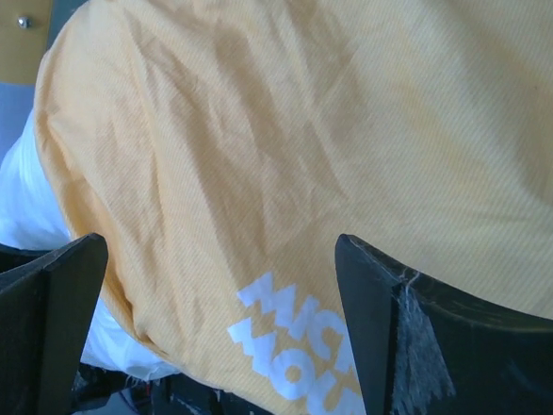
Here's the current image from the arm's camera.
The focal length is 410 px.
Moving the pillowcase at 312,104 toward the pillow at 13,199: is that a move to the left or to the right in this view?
left

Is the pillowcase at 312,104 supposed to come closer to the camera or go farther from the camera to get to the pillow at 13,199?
farther

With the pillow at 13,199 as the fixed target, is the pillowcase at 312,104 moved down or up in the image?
down

